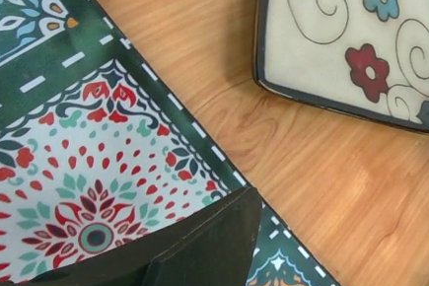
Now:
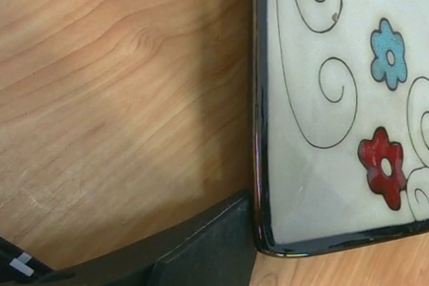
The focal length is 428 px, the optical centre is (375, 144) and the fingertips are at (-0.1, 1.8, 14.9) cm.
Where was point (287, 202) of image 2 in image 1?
[278, 59]
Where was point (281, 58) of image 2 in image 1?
out of view
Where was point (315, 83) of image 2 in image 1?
out of view
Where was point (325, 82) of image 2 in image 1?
out of view
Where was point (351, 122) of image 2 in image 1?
[341, 32]
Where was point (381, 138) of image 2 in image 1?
[367, 51]
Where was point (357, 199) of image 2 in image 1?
[338, 81]
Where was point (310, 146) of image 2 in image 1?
[302, 36]
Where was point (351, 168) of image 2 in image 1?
[337, 62]
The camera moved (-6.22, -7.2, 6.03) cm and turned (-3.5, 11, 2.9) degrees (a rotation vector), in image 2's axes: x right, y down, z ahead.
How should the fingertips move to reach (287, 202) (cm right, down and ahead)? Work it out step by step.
In image 1: (278, 59)
Lens distortion: small
With the camera's turn undone = (278, 59) rotated by (3.5, -11, -2.9) degrees = (179, 32)
Shift in y = 32 - 202 = -170 px
Pixels from centre = 32 - 144 = -112 px
Depth = (focal length * move down - pixels from centre * move ahead) / shift = (428 * (-7.2) - (-112) * 6.03) / (-170) = (-3081.6 - (-675.36)) / (-170) = -2406.24 / (-170) = 14.2 cm
Right of the camera = (x - centre x) * depth / focal length = (287 - 375) * 14.2 / 428 = -2.9 cm
Down from the camera = (y - centre y) * depth / focal length = (202 - 144) * 14.2 / 428 = 1.9 cm
From the fingertips = (right, down, depth) - fingertips = (-2.9, 1.9, 14.2) - (-0.1, 1.8, 14.9) = (-2.8, 0.1, -0.7) cm
Is that point where the fingertips would close? maybe
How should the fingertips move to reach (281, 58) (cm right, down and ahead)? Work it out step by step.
In image 1: out of view, so can't triangulate
Depth ~ 14.6 cm
Right of the camera = (x - centre x) * depth / focal length = (281 - 375) * 14.6 / 428 = -3.2 cm
Down from the camera = (y - centre y) * depth / focal length = (58 - 144) * 14.6 / 428 = -2.9 cm
From the fingertips = (right, down, depth) - fingertips = (-3.2, -2.9, 14.6) - (-0.1, 1.8, 14.9) = (-3.1, -4.7, -0.3) cm
Is that point where the fingertips would close? no
